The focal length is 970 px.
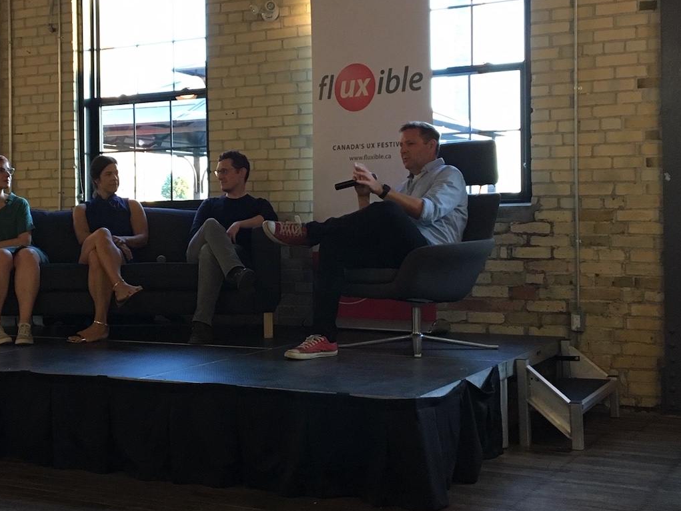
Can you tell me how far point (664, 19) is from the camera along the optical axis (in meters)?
5.27

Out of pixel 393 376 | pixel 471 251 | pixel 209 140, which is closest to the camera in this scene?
pixel 393 376

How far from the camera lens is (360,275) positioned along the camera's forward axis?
477cm

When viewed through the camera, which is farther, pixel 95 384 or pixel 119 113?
pixel 119 113

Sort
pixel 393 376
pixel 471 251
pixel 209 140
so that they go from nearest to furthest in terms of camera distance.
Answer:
pixel 393 376 → pixel 471 251 → pixel 209 140

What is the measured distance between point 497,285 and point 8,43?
4043 mm

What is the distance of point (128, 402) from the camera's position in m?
3.93

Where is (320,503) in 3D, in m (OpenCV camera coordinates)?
(-0.07, 0.89, 3.51)

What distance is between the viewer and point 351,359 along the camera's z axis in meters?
4.49

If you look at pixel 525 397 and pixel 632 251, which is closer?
pixel 525 397

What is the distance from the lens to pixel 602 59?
5.44 m

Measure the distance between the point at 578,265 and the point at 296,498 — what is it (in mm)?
2552

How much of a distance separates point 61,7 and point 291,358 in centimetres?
379

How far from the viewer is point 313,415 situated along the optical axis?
141 inches

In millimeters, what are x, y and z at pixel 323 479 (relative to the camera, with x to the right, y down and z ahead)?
(-66, 816, 3571)

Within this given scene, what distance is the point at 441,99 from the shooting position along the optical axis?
19.5 ft

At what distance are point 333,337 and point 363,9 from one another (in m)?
2.17

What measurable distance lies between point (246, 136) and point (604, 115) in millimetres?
2243

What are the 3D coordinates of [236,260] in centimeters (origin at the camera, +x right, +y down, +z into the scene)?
(-56, 3, 515)

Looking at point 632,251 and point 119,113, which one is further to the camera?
point 119,113

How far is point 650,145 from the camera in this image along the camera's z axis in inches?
211

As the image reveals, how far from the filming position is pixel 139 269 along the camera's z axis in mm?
5399

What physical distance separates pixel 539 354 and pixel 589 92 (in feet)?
4.96
